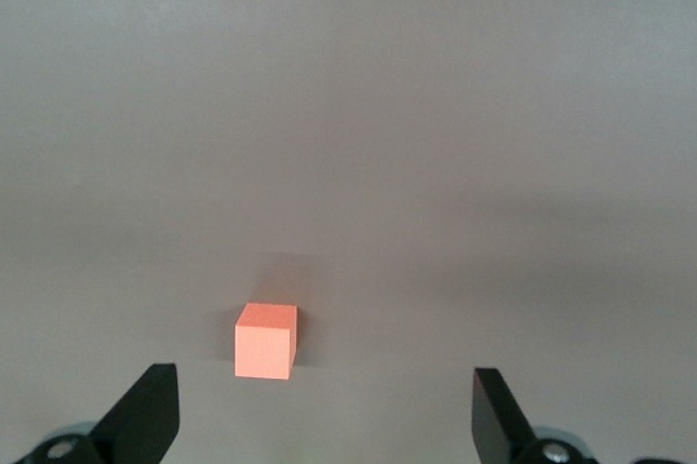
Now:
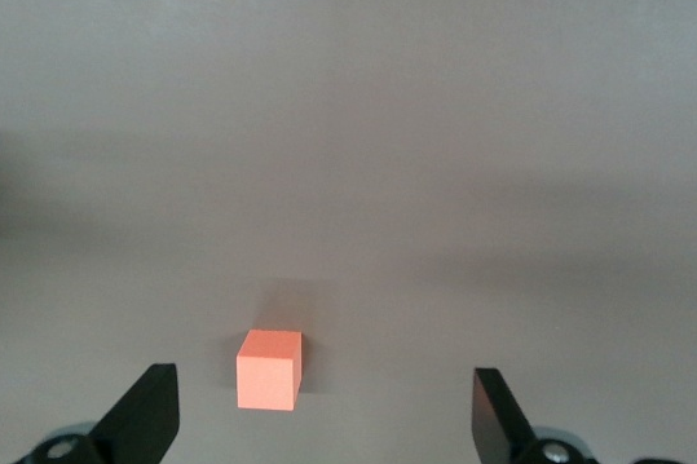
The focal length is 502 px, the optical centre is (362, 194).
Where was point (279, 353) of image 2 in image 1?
[276, 324]
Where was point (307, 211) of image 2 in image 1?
[306, 187]
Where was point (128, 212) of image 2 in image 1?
[132, 185]
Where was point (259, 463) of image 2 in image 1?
[252, 434]
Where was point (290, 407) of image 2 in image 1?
[285, 376]
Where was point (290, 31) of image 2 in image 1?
[294, 14]
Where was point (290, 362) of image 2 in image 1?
[287, 332]
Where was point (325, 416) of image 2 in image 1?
[318, 389]
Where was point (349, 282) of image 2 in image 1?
[345, 257]
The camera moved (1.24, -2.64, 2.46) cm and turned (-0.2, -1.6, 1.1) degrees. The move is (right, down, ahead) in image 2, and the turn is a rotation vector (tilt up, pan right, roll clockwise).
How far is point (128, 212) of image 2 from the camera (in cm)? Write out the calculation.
Same point in image 1: (132, 185)
Lens distortion: small
With the camera's turn undone = (132, 185) rotated by (0.2, 1.6, -1.1) degrees = (149, 188)
Parallax in y = 188 - 212 = -24 px
Pixels from centre = 188 - 194 = -6 px
Depth = (focal length * move down - pixels from centre * move ahead) / parallax = (502 * (-2.64) - (-6) * 2.46) / (-24) = (-1325.28 - (-14.76)) / (-24) = -1310.52 / (-24) = 54.6 cm
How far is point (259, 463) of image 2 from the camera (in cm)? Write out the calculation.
Same point in image 1: (252, 434)
Lens distortion: small
With the camera's turn undone = (252, 434) rotated by (0.2, 1.6, -1.1) degrees = (271, 432)
Parallax in y = 432 - 463 = -31 px
Pixels from centre = 432 - 194 = 238 px
Depth = (focal length * move down - pixels from centre * move ahead) / parallax = (502 * (-2.64) - 238 * 2.46) / (-31) = (-1325.28 - 585.48) / (-31) = -1910.76 / (-31) = 61.6 cm
